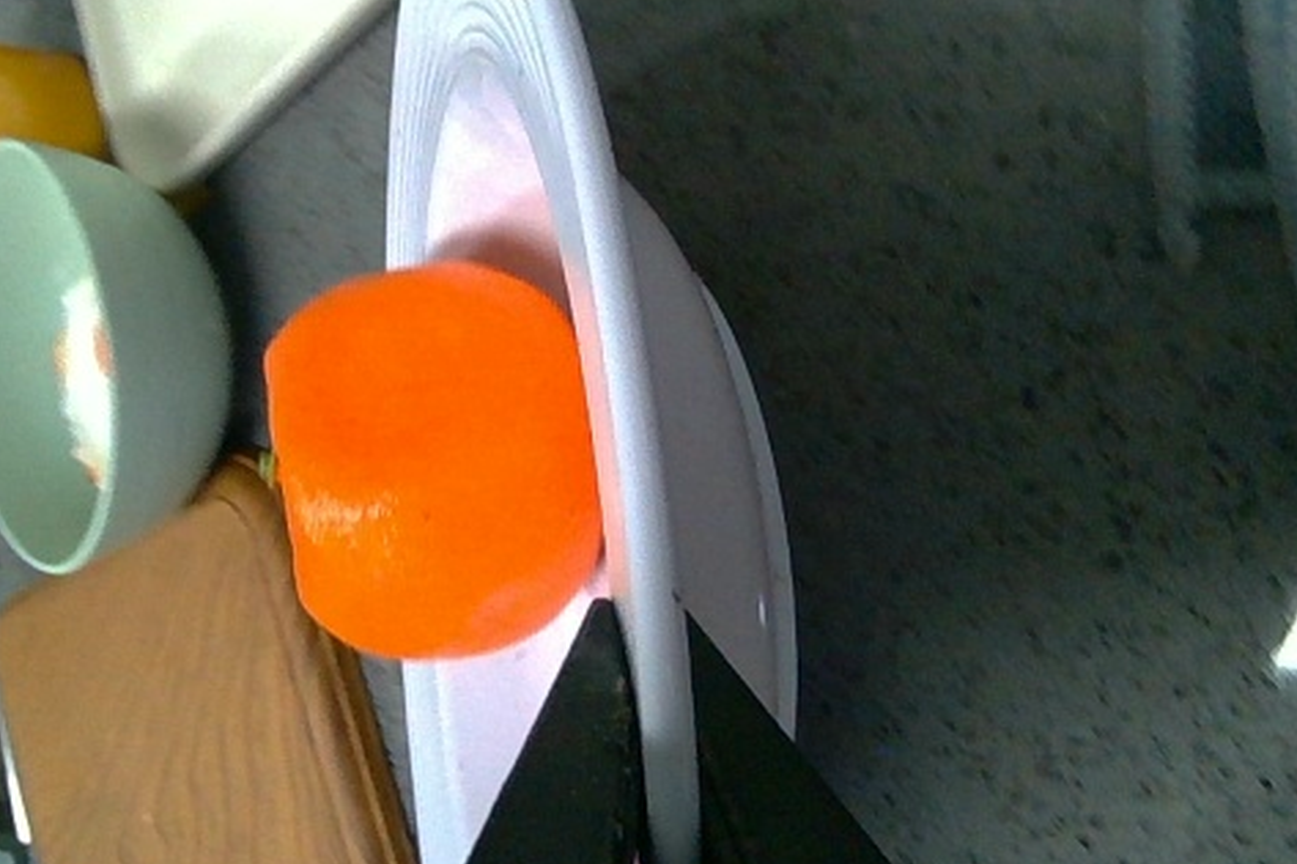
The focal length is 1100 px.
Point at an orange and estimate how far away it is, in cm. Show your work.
Pixel: (426, 407)
Endpoints: (405, 271), (465, 653)
Size in pixels = √((465 - 405)² + (653 - 271)²) = 387 px
Physical size ≈ 5.6 cm
Depth = focal length · physical size / size in pixels = 1100 · 5.6 / 387 = 15.9 cm
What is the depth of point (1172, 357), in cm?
15.2
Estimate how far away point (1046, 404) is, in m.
0.166
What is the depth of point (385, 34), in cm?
27.0
